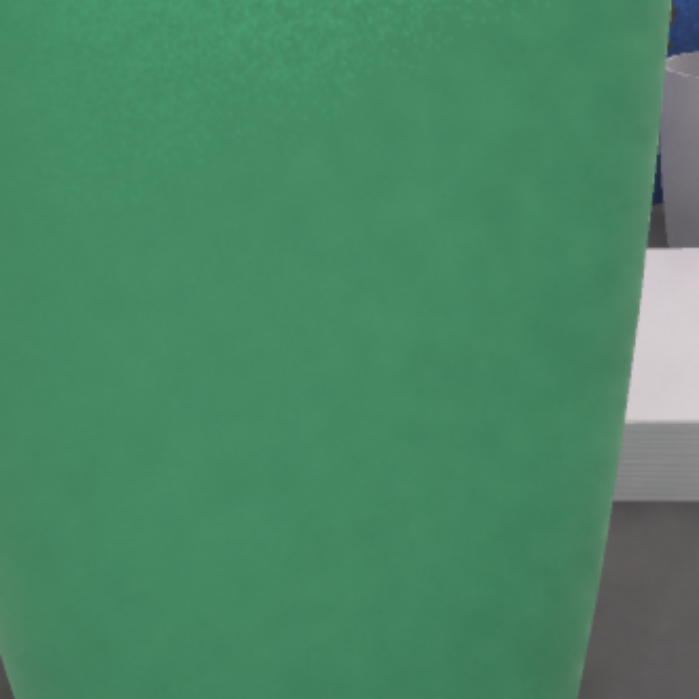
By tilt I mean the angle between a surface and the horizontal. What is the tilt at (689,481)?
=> approx. 90 degrees
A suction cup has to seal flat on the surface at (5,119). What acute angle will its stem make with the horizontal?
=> approx. 1 degree
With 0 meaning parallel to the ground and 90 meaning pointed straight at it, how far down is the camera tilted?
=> approx. 19 degrees
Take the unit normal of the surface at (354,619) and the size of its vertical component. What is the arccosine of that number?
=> approx. 85 degrees
